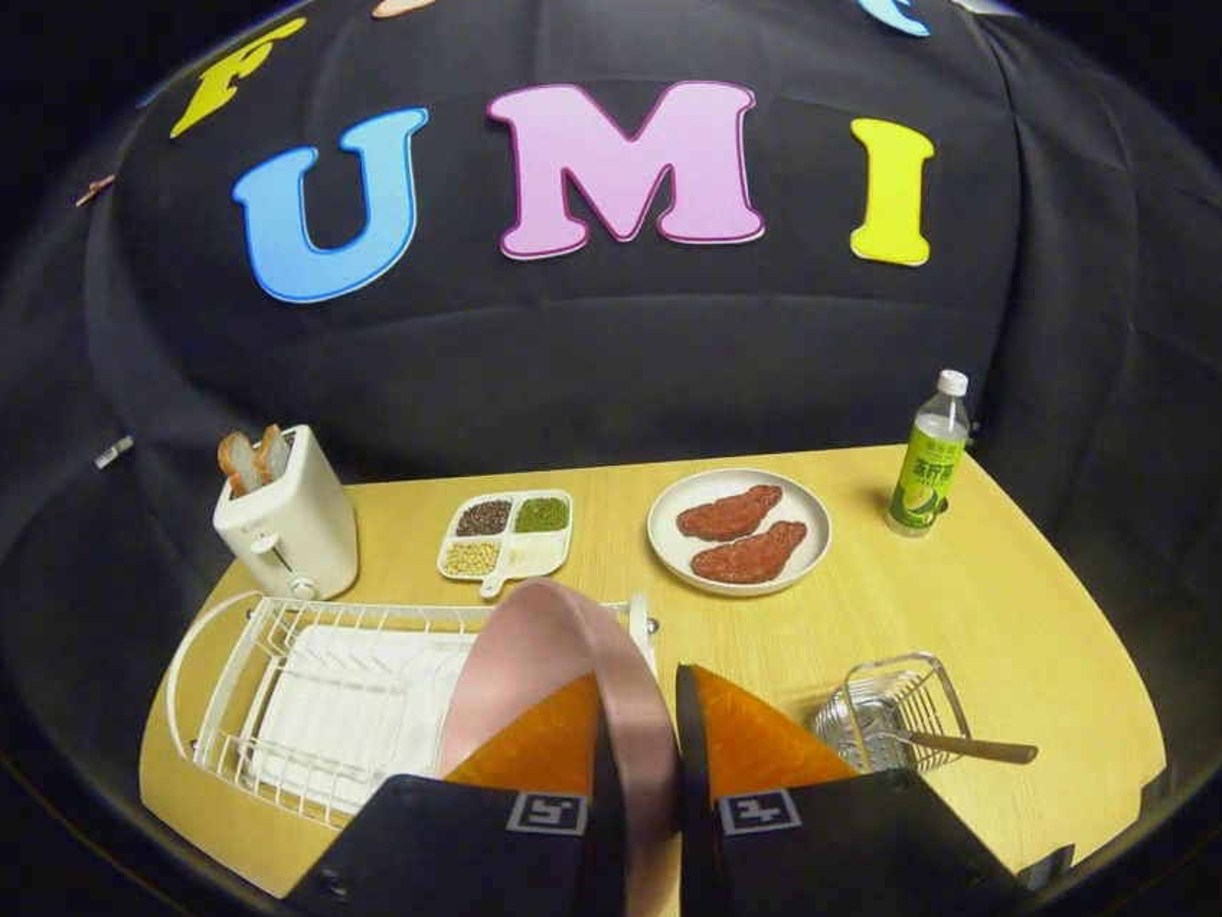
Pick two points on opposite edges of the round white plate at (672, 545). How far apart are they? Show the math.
Actual size ≈ 19.6 cm
Opposite edges: (649, 532), (830, 532)
Size in the image = 830 − 649 = 181 px
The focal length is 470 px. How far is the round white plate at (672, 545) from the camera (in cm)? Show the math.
Distance = focal length × actual size ÷ size in the image = 470 × 19.6 ÷ 181 = 50.9 cm
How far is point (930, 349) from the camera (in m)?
0.688
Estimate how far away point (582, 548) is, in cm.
50.4
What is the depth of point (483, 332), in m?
0.553
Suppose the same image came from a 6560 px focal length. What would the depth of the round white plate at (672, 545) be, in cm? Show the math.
Distance = focal length × actual size ÷ size in the image = 6560 × 19.6 ÷ 181 = 710.4 cm
